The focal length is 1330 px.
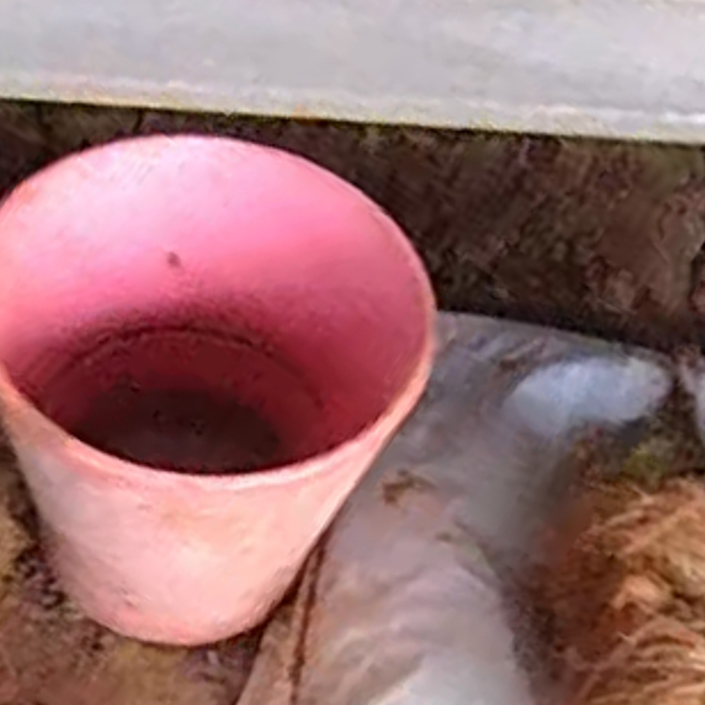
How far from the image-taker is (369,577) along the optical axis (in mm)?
508

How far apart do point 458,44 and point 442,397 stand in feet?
0.57

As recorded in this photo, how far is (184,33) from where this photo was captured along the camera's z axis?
44.1 centimetres

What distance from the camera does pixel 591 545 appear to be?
0.46 meters

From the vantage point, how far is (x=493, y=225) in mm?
1093

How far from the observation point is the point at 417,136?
3.427 ft

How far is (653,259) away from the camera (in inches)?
43.53

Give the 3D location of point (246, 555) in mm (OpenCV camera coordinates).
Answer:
(-36, 69, 452)

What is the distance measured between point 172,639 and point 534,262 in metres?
0.67

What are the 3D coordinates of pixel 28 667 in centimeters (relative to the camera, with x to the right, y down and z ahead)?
(-12.5, 12.2, 50.1)

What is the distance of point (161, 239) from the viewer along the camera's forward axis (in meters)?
0.52

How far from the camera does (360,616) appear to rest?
0.50m

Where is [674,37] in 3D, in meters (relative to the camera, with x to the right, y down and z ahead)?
(0.104, -0.103, 0.453)

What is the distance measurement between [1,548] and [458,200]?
0.63m

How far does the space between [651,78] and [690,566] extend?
16.5cm

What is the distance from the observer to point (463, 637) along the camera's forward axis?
48.0 centimetres
